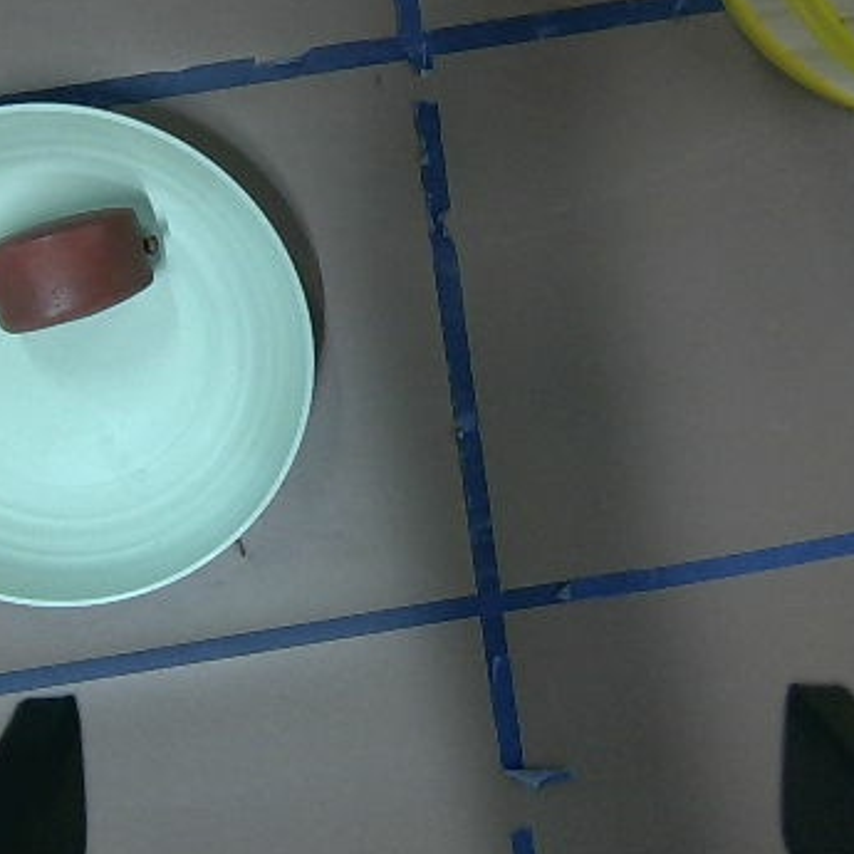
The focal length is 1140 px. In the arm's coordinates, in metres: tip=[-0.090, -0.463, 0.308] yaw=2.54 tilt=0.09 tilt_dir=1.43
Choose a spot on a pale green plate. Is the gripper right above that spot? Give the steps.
Pale green plate: pixel (77, 461)
Spot straight below the gripper: (333, 305)
Error right in the image: about -0.108 m
Error up in the image: about -0.064 m
Image right, in the arm's axes = (cos(yaw), sin(yaw)) = (cos(2.54), sin(2.54)) = (-0.824, 0.566)
Image up, in the arm's axes = (-sin(yaw), cos(yaw)) = (-0.566, -0.824)
Move = error right * image right + error up * image up = -0.108 * (-0.824, 0.566) + (-0.064) * (-0.566, -0.824) = (0.125, -0.008) m
New position = tip + move = (-0.090, -0.463) + (0.125, -0.008) = (0.035, -0.471) m
Distance to move = sqrt(0.125^2 + (-0.008)^2) = 0.125 m
Lined up (within 0.02 m)? 0.125 >= 0.02, so no
